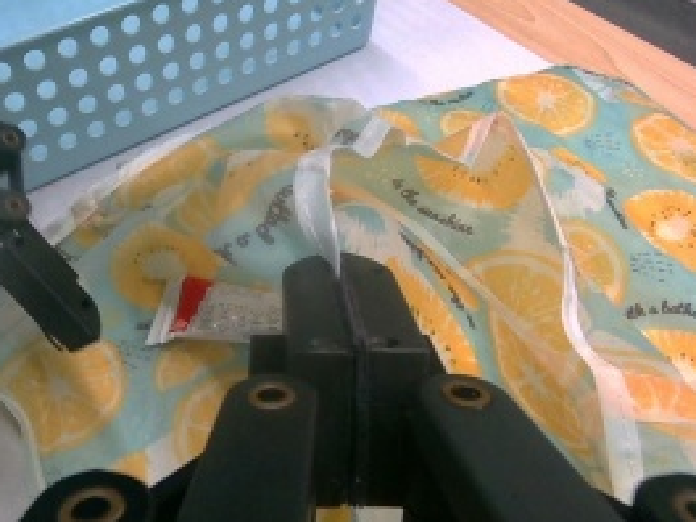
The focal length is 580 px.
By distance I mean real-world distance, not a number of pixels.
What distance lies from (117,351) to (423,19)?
0.977ft

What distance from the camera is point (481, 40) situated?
38.5 cm

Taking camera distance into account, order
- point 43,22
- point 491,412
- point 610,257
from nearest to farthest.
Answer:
point 491,412 → point 610,257 → point 43,22

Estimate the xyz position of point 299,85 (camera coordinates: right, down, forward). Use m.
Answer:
(-0.029, -0.103, 0.339)

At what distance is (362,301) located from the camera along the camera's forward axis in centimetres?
9.6

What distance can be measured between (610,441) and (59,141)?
0.856ft

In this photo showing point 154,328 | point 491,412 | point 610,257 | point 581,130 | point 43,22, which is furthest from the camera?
point 43,22

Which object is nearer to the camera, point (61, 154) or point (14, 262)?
point (14, 262)

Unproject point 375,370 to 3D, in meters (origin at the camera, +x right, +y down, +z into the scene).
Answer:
(0.004, 0.015, 0.081)

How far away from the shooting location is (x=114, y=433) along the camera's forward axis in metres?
0.204

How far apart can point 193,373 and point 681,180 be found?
9.73 inches

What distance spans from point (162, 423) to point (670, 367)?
0.189 meters

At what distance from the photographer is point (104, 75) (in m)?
0.256

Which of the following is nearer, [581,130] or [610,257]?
[610,257]

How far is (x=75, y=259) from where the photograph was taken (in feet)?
0.784

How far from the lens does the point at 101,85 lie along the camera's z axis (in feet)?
0.849

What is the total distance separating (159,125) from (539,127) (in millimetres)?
199

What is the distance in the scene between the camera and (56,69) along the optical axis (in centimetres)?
23.9

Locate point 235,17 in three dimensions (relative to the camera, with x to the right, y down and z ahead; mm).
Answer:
(-56, -122, 283)

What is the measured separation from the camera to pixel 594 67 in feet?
1.330

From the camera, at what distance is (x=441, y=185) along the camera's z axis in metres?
0.262

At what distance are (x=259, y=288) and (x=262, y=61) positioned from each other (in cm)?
15.0

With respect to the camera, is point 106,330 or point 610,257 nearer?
point 106,330
